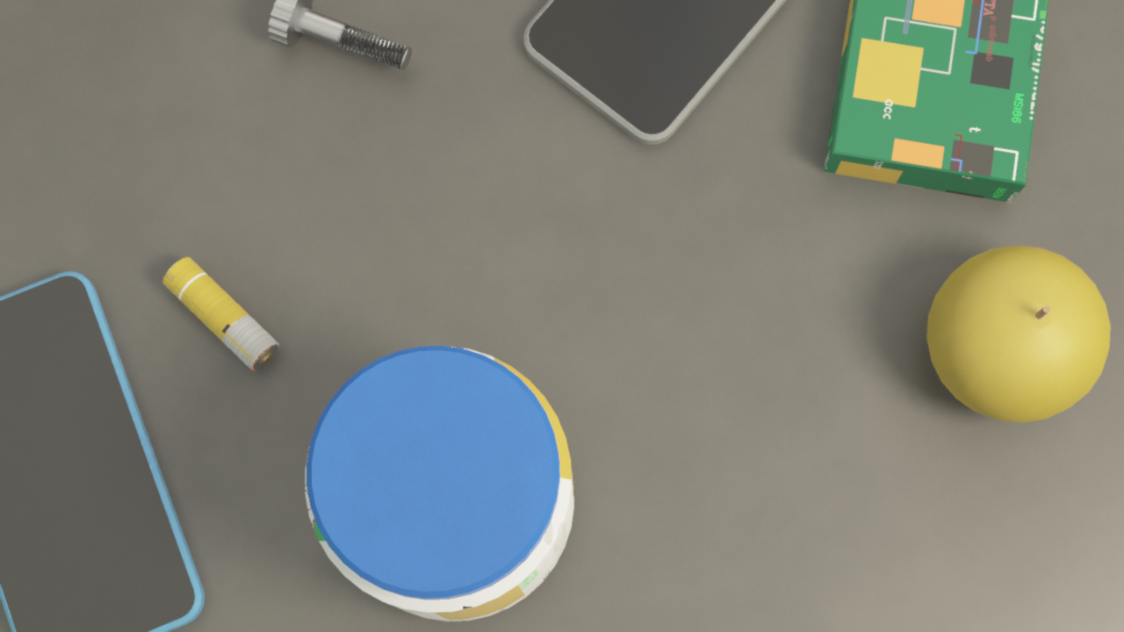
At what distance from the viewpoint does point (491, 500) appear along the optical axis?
1.722 ft

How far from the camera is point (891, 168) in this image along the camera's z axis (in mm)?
630

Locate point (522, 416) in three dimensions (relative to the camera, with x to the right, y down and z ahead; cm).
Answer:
(-1.3, 3.2, 53.1)

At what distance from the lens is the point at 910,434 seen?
62.4 centimetres

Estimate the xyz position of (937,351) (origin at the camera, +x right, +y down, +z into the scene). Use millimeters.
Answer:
(136, 13, 595)

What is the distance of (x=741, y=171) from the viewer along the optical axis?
649 mm

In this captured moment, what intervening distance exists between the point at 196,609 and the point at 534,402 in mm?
168

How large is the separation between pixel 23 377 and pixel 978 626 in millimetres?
372

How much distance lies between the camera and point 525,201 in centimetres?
64.8

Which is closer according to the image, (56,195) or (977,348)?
(977,348)

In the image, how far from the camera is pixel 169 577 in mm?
609

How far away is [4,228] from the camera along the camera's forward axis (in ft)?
2.130

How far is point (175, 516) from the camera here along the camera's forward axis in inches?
24.31

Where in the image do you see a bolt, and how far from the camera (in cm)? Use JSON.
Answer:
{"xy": [331, 32], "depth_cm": 64.7}

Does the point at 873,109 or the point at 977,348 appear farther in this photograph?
the point at 873,109

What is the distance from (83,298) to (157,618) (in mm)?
126

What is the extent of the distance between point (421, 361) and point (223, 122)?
0.177m
